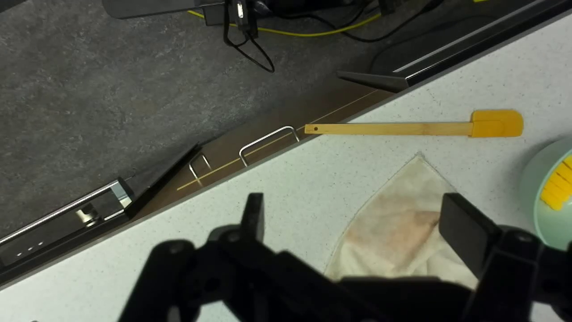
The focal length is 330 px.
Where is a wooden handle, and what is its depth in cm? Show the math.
Location: (370, 129)
Edges: (304, 129), (472, 129)
Apparent span = 472 - 304 = 168 px
Actual span ≈ 22.3 cm
Depth = focal length * actual span / apparent span = 330 * 22.3 / 168 = 43.8 cm
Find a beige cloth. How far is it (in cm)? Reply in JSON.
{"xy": [392, 245], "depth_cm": 49.7}
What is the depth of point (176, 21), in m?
1.18
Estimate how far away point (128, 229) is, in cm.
49.3
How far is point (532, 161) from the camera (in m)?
0.45
